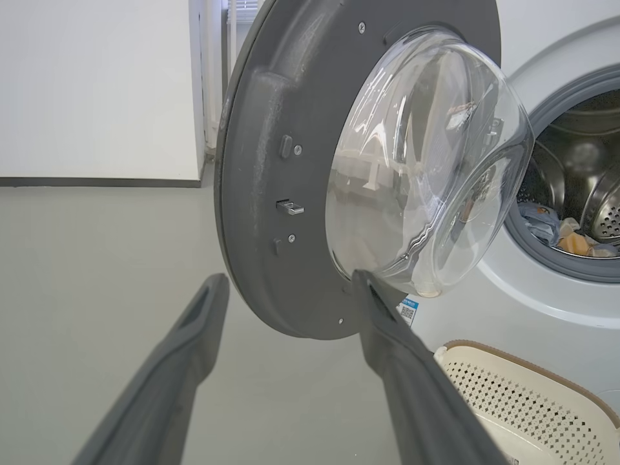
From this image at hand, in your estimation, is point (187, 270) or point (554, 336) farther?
point (187, 270)

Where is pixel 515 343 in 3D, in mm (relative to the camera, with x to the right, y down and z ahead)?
(381, 208, 587)

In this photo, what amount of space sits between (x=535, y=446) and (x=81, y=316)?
36.42 inches

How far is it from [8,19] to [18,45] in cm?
9.6

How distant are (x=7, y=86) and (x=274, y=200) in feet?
5.296

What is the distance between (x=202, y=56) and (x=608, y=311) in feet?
5.715

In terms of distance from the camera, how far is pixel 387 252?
0.283 meters

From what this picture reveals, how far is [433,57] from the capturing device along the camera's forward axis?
0.848ft

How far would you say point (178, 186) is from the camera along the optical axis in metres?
1.449

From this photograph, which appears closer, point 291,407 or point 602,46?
point 602,46

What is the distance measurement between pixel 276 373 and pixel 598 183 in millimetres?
828

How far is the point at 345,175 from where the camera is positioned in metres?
0.263

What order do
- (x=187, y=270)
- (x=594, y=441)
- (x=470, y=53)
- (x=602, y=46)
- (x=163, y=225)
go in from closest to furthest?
(x=470, y=53), (x=602, y=46), (x=594, y=441), (x=187, y=270), (x=163, y=225)

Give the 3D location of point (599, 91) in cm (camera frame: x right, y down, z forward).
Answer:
(40.1, -19.5, 41.9)

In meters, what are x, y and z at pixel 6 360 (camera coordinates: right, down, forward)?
(-0.568, 0.242, 0.544)

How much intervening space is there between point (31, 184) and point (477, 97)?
1740 millimetres

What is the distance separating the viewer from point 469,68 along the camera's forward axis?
27.7cm

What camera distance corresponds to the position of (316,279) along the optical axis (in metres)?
0.303

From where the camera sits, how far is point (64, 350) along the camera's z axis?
586mm

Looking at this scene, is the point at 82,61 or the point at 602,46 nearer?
the point at 602,46

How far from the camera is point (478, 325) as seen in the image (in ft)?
2.010

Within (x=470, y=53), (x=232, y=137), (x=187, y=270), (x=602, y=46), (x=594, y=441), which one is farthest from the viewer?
(x=187, y=270)

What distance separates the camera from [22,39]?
1096 millimetres
